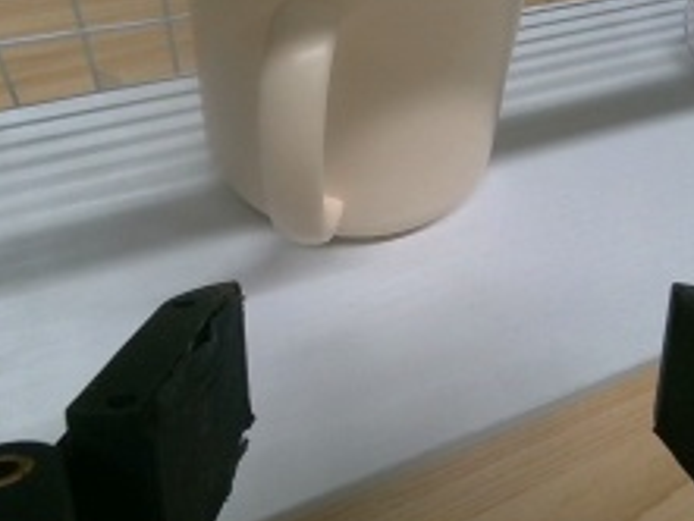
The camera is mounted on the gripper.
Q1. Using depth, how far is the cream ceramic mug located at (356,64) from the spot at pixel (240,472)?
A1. 9.2 centimetres

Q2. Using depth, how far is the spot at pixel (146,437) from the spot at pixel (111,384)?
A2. 0.8 centimetres

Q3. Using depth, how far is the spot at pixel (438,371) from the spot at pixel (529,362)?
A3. 2.4 centimetres

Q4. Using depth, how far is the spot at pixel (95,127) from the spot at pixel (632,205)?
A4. 16.9 centimetres

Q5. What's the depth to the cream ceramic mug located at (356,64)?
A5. 14.6 centimetres

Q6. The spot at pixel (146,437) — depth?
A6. 6.8 centimetres

